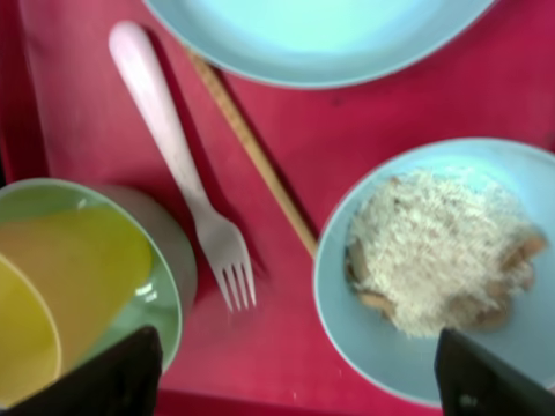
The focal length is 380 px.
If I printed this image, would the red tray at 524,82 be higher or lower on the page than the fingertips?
Higher

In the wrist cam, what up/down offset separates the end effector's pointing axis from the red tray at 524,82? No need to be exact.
52 millimetres up

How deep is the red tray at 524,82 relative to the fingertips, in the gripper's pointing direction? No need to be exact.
108 millimetres

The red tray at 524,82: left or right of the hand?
Right

